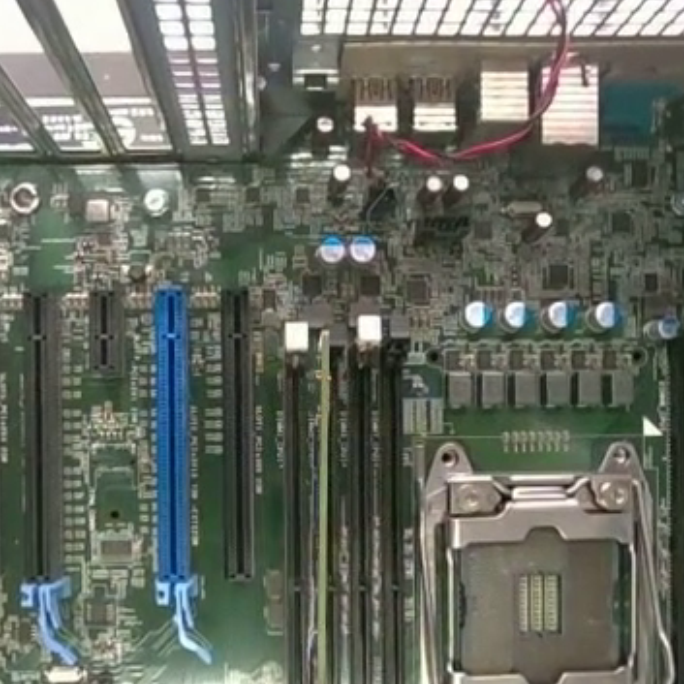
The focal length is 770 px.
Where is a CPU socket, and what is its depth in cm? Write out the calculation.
Position in the image: (539, 615)
Endpoints: (420, 603), (659, 597)
Size in the image = sqrt((659 - 420)^2 + (603 - 597)^2) = 239 px
Real size: about 7.8 cm
Distance from the camera = focal length * real size / size in the image = 770 * 7.8 / 239 = 25.1 cm
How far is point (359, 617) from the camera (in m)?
0.243
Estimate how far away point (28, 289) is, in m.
0.242
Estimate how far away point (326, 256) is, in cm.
23.6
